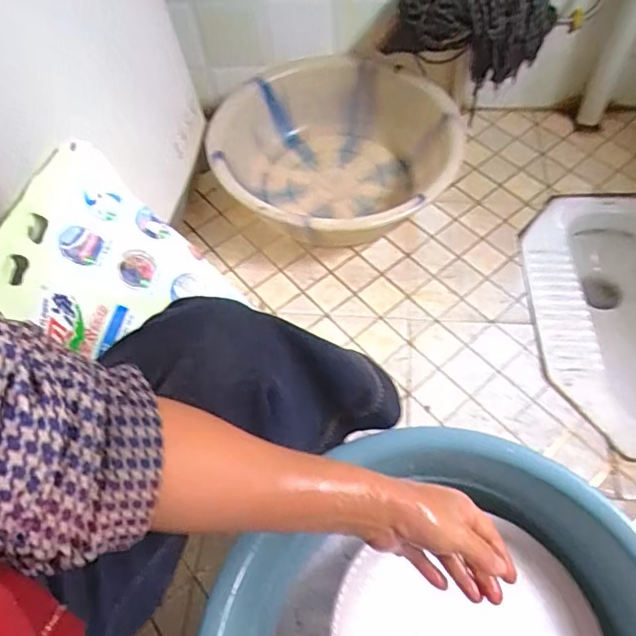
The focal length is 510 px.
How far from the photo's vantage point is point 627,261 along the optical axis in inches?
43.09

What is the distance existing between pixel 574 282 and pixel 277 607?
0.778 metres

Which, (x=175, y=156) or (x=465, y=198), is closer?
(x=175, y=156)

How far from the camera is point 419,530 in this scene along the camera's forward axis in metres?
0.366

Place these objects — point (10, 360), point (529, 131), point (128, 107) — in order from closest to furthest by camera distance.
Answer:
point (10, 360) → point (128, 107) → point (529, 131)

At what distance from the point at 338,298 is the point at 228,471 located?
2.193ft

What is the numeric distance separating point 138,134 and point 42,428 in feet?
2.581

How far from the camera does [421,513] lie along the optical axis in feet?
1.196

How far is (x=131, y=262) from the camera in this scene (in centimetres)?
68.7

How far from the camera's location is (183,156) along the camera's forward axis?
3.228ft

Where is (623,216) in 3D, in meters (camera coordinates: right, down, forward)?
(0.658, -0.219, 1.094)

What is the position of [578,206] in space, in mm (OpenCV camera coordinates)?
(571, -244, 1110)

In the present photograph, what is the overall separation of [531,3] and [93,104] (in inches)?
31.43

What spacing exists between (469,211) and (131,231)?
28.23 inches

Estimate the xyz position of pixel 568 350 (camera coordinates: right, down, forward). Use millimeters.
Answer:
(444, 57, 897)

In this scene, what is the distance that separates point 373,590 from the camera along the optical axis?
61.3cm

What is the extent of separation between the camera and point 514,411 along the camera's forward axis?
829 mm

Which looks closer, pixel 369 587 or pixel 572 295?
pixel 369 587

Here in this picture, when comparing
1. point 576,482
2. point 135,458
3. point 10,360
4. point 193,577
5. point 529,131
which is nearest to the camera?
point 10,360

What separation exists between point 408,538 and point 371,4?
1.236m

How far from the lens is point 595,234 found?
111.1 cm

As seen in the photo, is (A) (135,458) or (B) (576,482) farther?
(B) (576,482)

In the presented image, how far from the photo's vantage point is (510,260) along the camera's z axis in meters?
1.015
